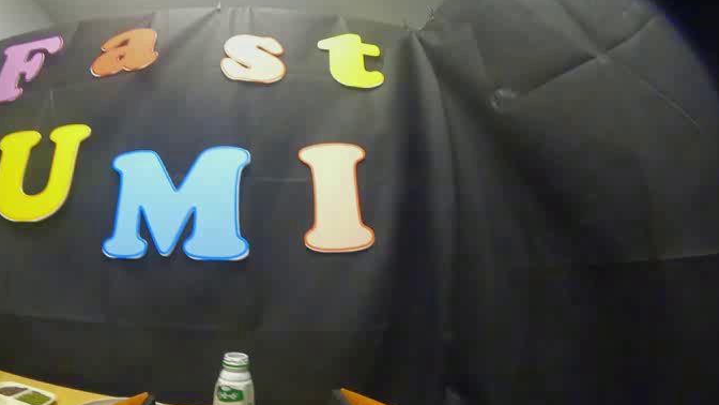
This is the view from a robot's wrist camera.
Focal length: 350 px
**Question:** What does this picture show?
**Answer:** Colourful cut-out letters are fixed to a black cloth-like backdrop, with the top of a bottle and a few partly visible items along the bottom edge.

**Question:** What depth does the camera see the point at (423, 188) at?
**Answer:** 87.7 cm.

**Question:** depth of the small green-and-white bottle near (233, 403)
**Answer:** 36.4 cm.

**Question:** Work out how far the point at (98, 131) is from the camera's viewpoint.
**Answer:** 69.6 cm.

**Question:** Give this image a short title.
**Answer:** Colourful letters on a black backdrop

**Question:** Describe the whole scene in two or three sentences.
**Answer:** A wrinkled black sheet covers most of the background, with large colourful letters on it reading "Fast" above "UMI". Below them, a white and green bottle is partly in view, with orange-tipped gripper parts on either side of it. At the lower left, part of a light-coloured container rests on a yellowish surface.

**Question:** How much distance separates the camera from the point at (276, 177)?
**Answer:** 78.5 cm.

